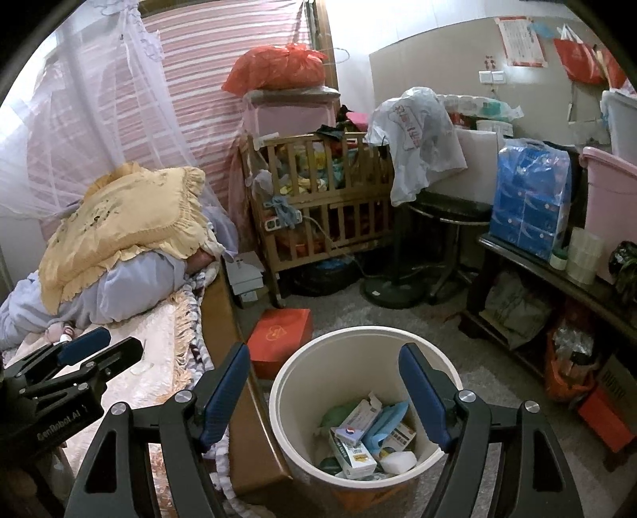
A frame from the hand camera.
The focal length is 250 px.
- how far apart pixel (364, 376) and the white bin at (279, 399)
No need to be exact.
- around 0.20 metres
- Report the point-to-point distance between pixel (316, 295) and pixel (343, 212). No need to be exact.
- around 0.45 metres
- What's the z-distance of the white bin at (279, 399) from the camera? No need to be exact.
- around 0.31 metres
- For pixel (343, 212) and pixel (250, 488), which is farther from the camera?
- pixel (343, 212)
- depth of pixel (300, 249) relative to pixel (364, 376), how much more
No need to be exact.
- around 0.76 metres
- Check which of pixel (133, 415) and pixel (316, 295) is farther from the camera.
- pixel (316, 295)
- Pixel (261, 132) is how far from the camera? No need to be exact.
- around 1.08 metres
